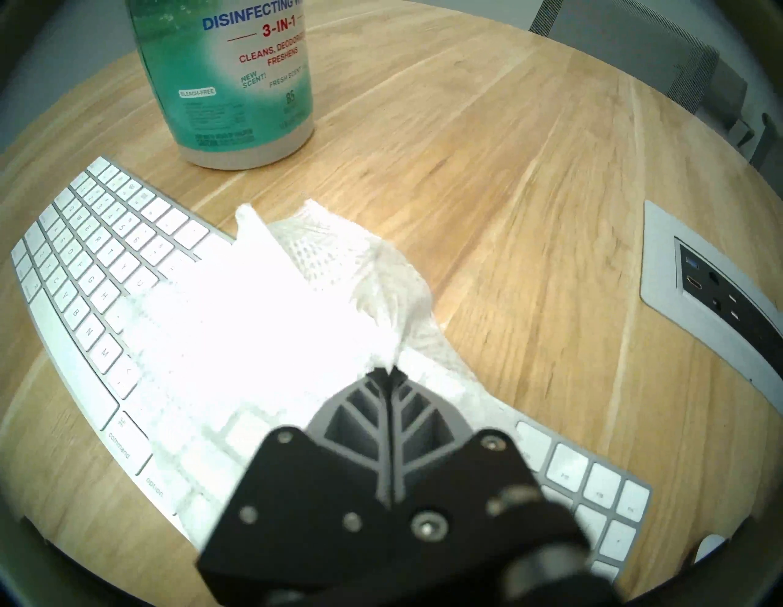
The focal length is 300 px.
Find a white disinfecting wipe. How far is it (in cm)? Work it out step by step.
Pixel: (240, 346)
Edge pixels: (128, 413), (431, 296)
Span in pixels = √((431 − 128)² + (413 − 296)²) = 325 px
Physical span ≈ 15.2 cm
Depth = focal length × physical span ÷ span in pixels = 300 × 15.2 ÷ 325 = 14.0 cm
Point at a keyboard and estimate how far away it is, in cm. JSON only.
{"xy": [112, 237], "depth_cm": 15.4}
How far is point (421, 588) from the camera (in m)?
0.036
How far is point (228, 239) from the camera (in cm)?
15.4
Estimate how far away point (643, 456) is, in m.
0.119
